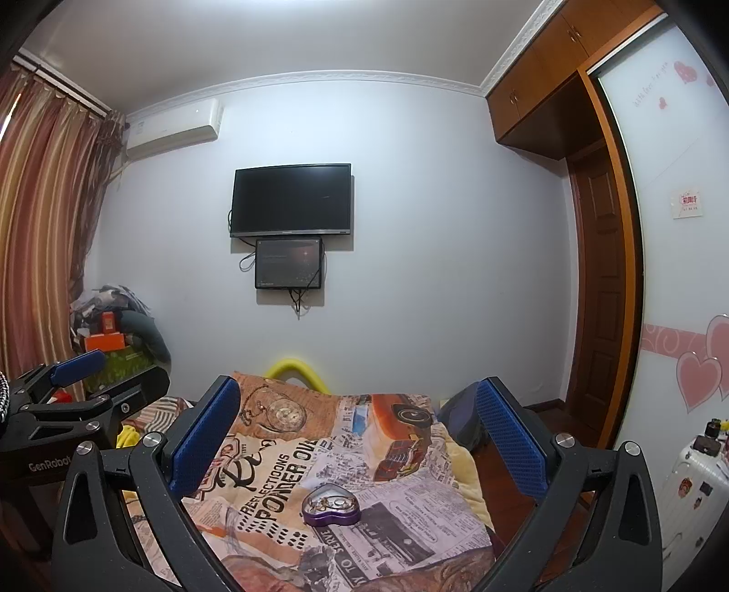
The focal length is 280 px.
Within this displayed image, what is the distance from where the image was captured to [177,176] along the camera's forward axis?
5.152 ft

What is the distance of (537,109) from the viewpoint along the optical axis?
1098 mm

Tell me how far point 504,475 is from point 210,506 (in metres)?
1.459

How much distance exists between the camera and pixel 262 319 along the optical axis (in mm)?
1652

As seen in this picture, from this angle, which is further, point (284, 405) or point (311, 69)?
point (311, 69)

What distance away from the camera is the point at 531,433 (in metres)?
0.080

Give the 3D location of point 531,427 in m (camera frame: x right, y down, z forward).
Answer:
(0.066, 0.047, 0.083)

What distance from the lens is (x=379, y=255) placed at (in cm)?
165.9

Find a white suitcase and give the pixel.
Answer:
(693, 483)

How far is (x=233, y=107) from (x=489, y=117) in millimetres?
1911

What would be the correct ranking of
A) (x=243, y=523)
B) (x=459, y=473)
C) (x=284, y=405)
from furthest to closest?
(x=284, y=405)
(x=459, y=473)
(x=243, y=523)

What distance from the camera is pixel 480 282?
1695mm

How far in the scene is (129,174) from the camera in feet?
5.039

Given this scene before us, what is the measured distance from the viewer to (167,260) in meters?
1.597

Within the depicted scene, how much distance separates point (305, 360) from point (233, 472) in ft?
3.953

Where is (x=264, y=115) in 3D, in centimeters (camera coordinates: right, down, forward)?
(-63.1, -128.6, 157.4)

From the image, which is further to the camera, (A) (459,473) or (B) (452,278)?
(B) (452,278)

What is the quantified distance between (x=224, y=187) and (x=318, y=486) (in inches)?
69.37
